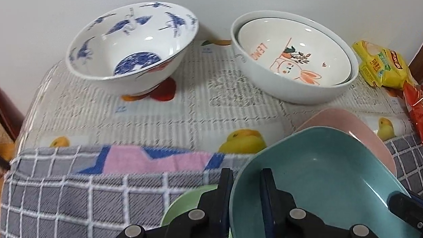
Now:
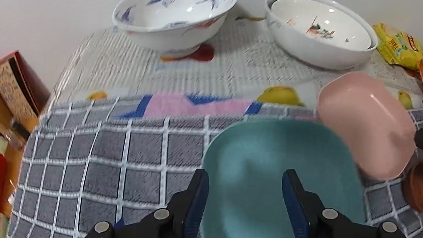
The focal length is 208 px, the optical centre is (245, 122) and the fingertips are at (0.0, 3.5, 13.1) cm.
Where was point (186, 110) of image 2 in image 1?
[144, 166]
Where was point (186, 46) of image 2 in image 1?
[142, 88]
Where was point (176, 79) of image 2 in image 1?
[136, 125]
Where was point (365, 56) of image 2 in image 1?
[342, 88]
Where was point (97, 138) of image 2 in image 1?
[63, 194]
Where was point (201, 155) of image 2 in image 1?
[162, 214]
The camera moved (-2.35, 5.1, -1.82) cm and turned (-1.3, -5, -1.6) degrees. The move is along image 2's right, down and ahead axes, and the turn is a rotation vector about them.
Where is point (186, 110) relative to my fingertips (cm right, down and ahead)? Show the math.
In image 1: (144, 166)
Lens distortion: too large to triangulate
Depth ≈ 22.0 cm
Right of the camera ≈ -6.4 cm
Down from the camera ≈ -1.3 cm
Offset = (right, down, depth) - fingertips = (-6.4, -1.3, 22.0) - (0.0, 3.5, 13.1) = (-6.4, -4.8, 8.9) cm
Would closing now pinch that exact spot? no
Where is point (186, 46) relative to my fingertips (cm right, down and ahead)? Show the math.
In image 1: (142, 88)
Lens distortion: too large to triangulate
Depth ≈ 24.5 cm
Right of the camera ≈ -7.5 cm
Down from the camera ≈ -9.8 cm
Offset = (right, down, depth) - fingertips = (-7.5, -9.8, 24.5) - (0.0, 3.5, 13.1) = (-7.5, -13.3, 11.4) cm
Would closing now pinch that exact spot? no
